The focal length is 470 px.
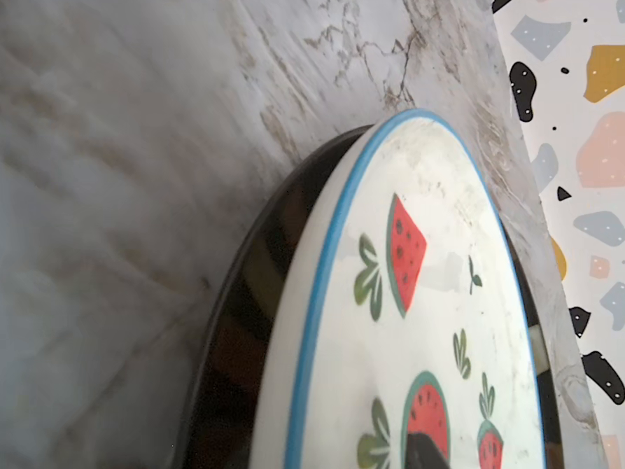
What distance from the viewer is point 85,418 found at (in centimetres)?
10.8

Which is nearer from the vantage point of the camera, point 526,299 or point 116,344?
point 116,344

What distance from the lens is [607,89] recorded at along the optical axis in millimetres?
369

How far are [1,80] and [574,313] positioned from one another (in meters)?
0.459

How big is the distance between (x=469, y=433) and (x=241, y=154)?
0.122 m

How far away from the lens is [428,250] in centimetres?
15.6

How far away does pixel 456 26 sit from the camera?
0.311 meters

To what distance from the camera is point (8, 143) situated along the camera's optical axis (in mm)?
104

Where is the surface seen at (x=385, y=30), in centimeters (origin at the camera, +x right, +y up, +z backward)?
(3.8, 9.9, -23.6)

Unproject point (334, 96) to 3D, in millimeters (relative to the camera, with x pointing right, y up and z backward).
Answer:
(10, 54, -194)

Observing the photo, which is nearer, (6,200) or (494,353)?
(6,200)

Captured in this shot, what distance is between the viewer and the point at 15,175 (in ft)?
0.343

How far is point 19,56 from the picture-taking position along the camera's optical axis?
4.26 inches

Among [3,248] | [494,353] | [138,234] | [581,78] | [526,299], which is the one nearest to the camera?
[3,248]

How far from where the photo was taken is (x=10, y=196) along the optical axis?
0.103m

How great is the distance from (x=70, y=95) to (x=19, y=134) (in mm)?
15

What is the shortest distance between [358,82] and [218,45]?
7.8 centimetres
